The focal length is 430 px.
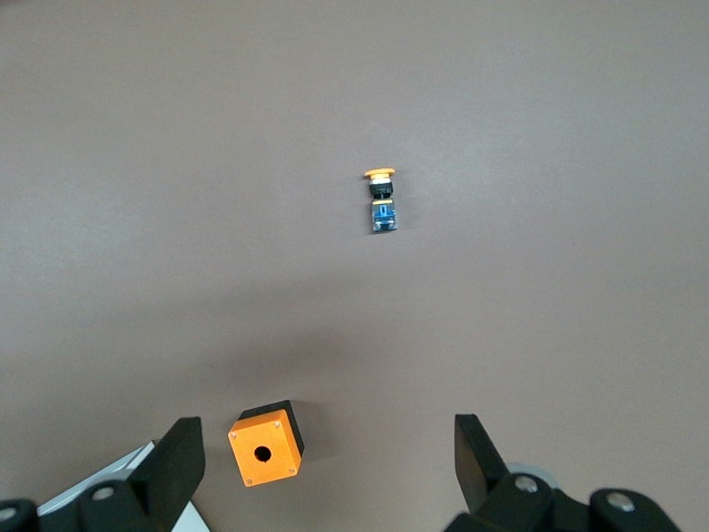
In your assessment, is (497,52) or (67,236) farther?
(67,236)

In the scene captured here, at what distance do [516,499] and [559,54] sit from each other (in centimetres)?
58.4

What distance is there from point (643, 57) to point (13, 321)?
91.5 centimetres

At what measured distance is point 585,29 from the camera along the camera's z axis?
53.0 centimetres

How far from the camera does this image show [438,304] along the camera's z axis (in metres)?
0.580

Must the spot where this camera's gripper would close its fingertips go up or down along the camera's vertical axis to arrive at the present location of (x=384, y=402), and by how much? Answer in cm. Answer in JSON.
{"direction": "down", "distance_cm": 13.0}

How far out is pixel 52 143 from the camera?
1.878 feet

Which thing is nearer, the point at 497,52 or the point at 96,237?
the point at 497,52

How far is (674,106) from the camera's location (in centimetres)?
53.7

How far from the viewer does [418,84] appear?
54.6 centimetres

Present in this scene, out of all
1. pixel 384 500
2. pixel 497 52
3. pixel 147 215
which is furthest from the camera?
pixel 384 500

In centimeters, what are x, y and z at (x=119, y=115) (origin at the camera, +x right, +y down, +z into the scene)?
(-31.7, -20.2, 56.5)

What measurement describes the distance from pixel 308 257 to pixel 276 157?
138 millimetres

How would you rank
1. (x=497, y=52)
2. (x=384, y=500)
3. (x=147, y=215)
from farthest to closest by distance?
1. (x=384, y=500)
2. (x=147, y=215)
3. (x=497, y=52)

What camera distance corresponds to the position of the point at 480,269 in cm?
57.2

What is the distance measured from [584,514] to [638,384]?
59.6cm

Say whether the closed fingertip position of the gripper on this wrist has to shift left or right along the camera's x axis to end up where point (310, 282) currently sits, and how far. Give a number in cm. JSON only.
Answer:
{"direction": "left", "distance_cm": 5.2}

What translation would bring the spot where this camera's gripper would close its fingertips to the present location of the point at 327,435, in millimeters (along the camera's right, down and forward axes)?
(-32, 178, 445)

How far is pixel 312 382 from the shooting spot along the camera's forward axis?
23.63 inches

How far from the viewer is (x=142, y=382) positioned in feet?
1.998

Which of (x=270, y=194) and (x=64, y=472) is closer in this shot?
(x=270, y=194)

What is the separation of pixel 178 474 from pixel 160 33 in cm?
59.3

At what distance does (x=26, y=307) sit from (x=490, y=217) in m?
0.656

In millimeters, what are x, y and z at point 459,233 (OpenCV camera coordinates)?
(135, -46, 568)

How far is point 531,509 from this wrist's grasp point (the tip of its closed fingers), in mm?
85

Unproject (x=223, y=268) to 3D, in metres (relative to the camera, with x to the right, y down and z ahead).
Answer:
(-0.183, 0.001, 0.585)

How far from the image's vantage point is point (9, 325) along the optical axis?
605 millimetres
